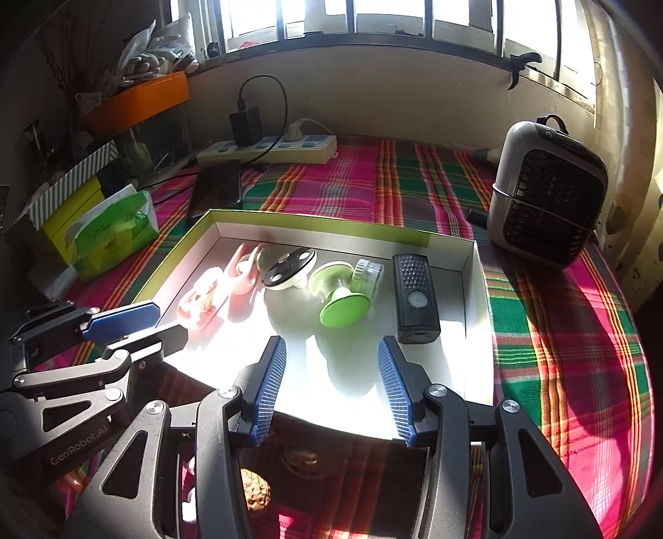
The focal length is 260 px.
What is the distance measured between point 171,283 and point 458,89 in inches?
20.49

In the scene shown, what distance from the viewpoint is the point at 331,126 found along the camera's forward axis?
0.442 meters

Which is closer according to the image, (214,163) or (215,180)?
(215,180)

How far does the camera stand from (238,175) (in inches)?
13.03

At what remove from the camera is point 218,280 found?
0.599 ft

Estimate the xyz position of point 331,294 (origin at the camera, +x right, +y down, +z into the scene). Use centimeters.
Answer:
(0.1, 1.0, 16.4)

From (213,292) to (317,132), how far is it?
372mm

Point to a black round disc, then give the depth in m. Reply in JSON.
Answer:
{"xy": [289, 267], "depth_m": 0.185}

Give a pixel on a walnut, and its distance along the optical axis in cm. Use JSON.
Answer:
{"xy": [255, 491], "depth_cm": 8.9}

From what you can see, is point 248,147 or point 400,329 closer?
point 400,329

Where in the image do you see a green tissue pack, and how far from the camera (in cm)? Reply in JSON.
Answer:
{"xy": [116, 231], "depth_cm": 22.2}

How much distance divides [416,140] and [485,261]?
33.0 cm

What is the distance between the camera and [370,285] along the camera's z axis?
0.169 meters

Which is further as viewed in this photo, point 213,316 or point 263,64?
point 263,64

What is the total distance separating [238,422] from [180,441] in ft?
0.076

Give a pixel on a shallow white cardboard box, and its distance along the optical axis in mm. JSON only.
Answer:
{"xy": [476, 299], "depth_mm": 153}

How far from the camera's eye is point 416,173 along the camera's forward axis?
33.1 cm

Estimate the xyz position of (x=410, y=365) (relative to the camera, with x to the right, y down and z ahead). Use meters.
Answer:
(0.032, 0.035, 0.094)

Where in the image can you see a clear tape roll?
(369, 277)

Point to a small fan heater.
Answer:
(546,194)

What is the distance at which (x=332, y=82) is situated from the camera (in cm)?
37.4

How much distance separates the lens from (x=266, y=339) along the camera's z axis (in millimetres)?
169

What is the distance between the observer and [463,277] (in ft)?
0.617
